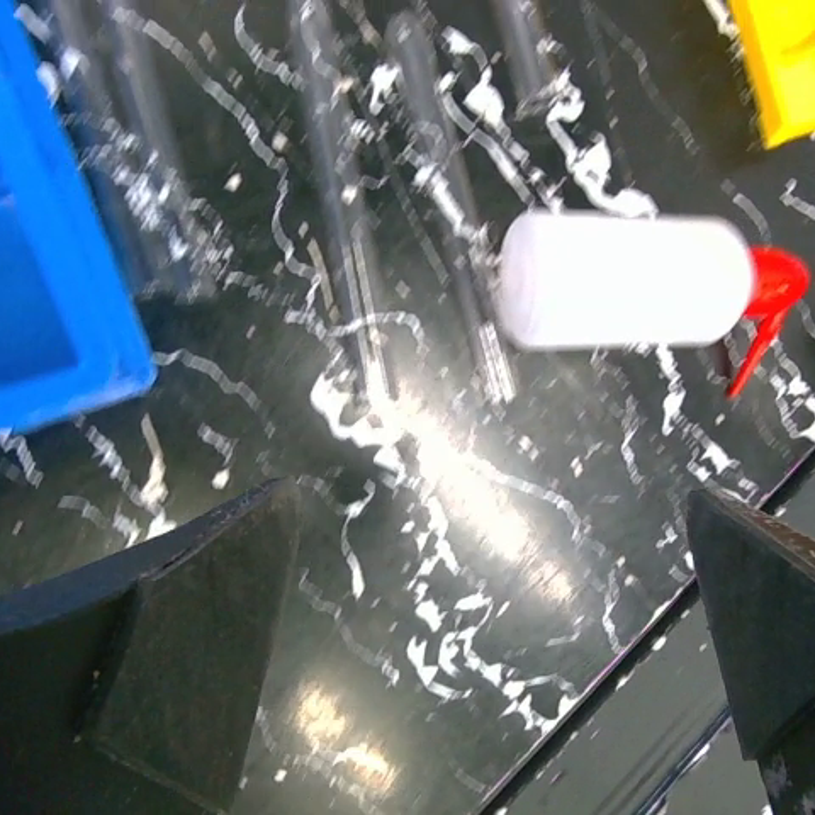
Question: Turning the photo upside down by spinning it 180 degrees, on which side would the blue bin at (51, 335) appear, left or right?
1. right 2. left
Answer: 1.

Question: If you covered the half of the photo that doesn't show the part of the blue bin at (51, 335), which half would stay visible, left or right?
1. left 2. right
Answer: 1.

